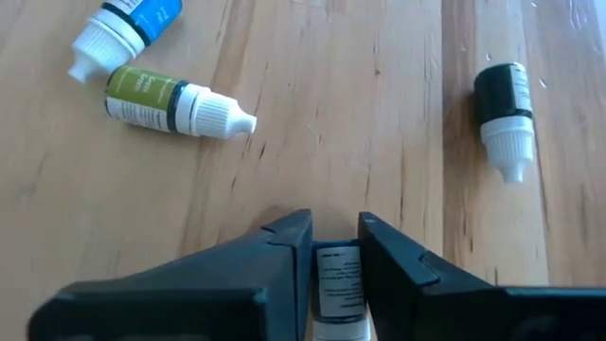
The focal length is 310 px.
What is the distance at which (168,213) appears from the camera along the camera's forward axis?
0.321ft

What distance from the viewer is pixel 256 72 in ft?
0.372

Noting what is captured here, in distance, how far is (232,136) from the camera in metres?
0.107

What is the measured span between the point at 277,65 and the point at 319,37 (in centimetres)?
2.1

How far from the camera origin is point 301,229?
0.284 ft

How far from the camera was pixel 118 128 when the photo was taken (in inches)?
3.99

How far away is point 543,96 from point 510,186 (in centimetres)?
4.6

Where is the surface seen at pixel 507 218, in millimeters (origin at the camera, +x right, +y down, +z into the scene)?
(76, 18, 117)

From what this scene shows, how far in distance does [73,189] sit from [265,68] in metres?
0.075

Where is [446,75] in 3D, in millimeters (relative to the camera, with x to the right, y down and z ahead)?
(57, -40, 126)

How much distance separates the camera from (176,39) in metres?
0.111

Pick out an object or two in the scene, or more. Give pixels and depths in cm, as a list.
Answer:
- blue bottle (123, 30): 9.9 cm
- little bottle (338, 289): 8.8 cm

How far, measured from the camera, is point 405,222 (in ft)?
0.360

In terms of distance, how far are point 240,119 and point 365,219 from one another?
52 millimetres

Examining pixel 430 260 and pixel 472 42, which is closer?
pixel 430 260

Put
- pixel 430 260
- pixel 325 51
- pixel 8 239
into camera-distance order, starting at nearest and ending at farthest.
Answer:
pixel 430 260 → pixel 8 239 → pixel 325 51

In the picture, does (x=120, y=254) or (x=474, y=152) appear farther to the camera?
(x=474, y=152)

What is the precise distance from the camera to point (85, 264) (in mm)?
91
